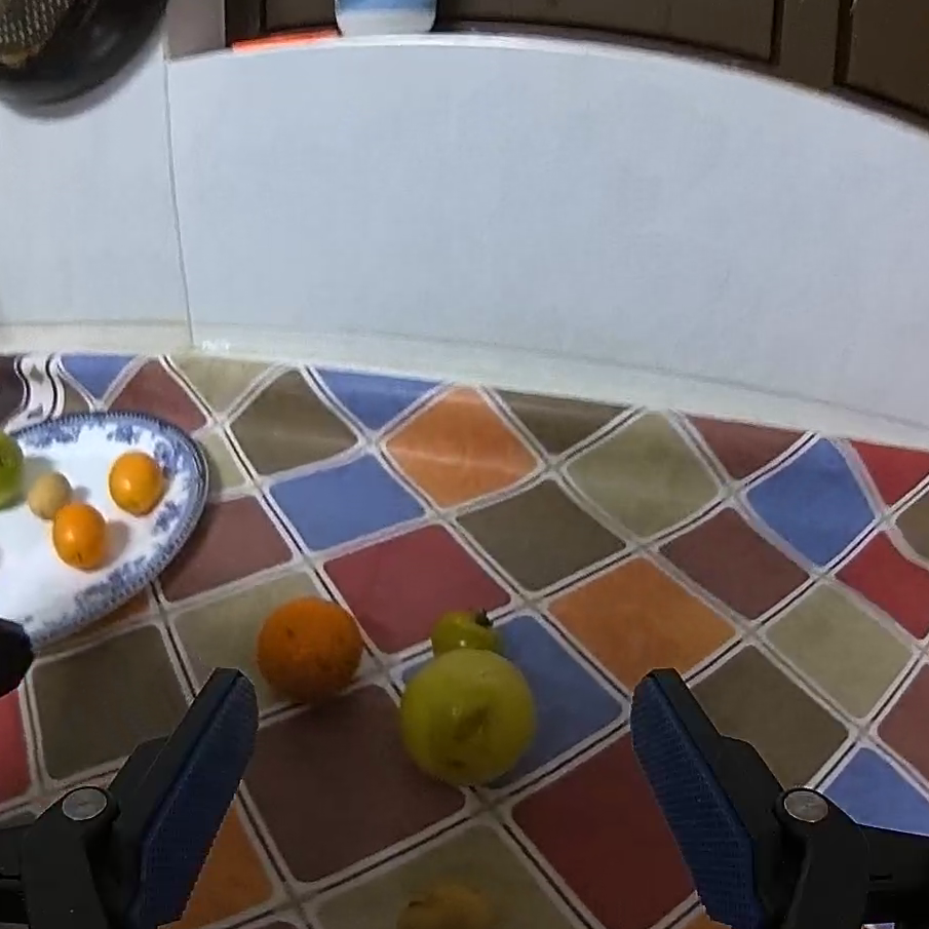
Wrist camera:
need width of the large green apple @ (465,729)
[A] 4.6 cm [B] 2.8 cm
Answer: A
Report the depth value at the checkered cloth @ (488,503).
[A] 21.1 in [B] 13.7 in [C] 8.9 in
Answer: B
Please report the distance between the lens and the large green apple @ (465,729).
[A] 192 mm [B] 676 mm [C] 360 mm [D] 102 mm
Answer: A
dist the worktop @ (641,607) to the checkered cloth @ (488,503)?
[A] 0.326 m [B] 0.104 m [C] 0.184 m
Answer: B
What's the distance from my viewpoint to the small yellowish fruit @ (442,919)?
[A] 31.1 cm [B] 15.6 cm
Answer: B
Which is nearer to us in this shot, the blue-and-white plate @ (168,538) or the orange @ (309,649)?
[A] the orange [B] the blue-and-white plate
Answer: A
